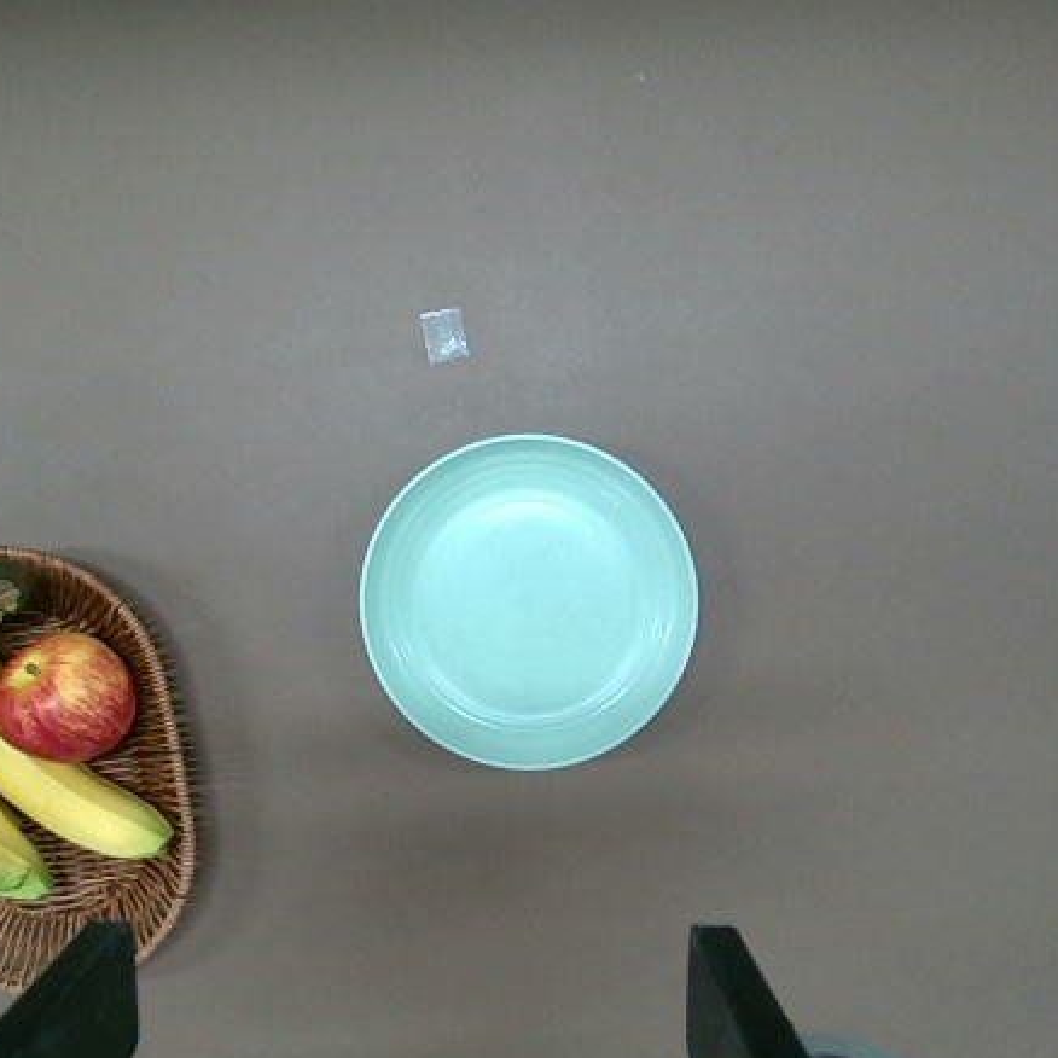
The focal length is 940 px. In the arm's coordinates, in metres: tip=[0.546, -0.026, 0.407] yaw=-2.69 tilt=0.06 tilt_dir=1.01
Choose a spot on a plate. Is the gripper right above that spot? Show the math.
Plate: pixel (527, 585)
Where the gripper would land: (493, 611)
Error right in the image ≈ 0.021 m
Error up in the image ≈ 0.015 m
Image right, in the arm's axes = (cos(yaw), sin(yaw)) = (cos(-2.69), sin(-2.69)) = (-0.900, -0.436)
Image up, in the arm's axes = (-sin(yaw), cos(yaw)) = (0.436, -0.900)
Move = error right × image right + error up × image up = 0.021 × (-0.900, -0.436) + 0.015 × (0.436, -0.900) = (-0.012, -0.023) m
Goal = tip + move = (0.546, -0.026) + (-0.012, -0.023) = (0.534, -0.049) m
Length of the move = √((-0.012)² + (-0.023)²) = 0.026 m
Lined up (within 0.02 m)? 0.026 ≥ 0.02, so no
